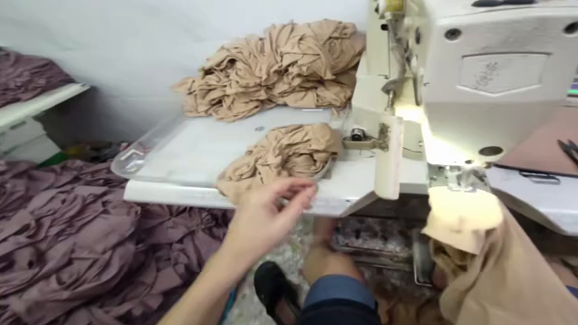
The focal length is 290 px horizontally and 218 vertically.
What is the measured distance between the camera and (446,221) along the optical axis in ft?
0.974

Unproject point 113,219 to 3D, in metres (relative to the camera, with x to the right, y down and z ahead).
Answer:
(-0.542, 0.218, 1.092)

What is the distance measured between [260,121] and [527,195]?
55.8cm

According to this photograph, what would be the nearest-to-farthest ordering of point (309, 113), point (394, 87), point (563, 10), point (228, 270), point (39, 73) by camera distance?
point (563, 10) < point (394, 87) < point (228, 270) < point (309, 113) < point (39, 73)

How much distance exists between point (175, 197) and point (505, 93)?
601 millimetres

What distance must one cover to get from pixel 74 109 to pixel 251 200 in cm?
153.4

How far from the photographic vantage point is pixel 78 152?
5.432ft

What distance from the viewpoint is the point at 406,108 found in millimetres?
230

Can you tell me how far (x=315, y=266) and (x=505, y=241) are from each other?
49.6 cm

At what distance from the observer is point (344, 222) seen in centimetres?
131.1

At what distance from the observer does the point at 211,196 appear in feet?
1.949

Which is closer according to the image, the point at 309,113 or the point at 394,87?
the point at 394,87

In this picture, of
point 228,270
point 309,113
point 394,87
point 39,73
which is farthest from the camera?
point 39,73

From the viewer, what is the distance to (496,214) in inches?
11.28

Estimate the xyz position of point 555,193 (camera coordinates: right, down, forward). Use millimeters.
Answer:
(402, 65, 415)

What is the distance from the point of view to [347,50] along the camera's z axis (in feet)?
2.056

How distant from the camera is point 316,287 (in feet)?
2.115

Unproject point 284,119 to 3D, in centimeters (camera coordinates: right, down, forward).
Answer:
(-1.0, -13.9, 70.7)

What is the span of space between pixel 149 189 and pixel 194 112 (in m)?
0.280

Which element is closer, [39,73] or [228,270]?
[228,270]

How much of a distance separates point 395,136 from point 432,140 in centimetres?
3.3

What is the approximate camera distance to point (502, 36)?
12.8 cm

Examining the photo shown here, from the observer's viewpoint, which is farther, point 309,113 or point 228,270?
point 309,113
